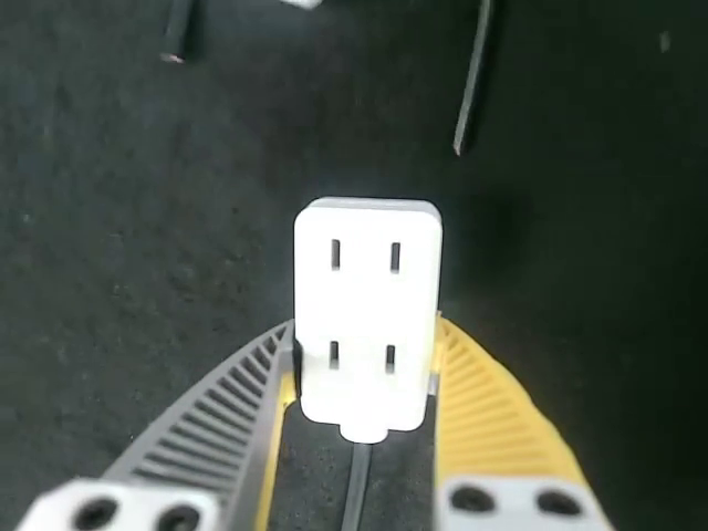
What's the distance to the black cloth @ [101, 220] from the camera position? about 5.6 inches
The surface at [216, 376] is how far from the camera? about 4.1 inches
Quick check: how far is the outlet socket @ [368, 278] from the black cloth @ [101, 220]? about 3.3 inches
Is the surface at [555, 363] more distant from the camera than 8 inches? nope
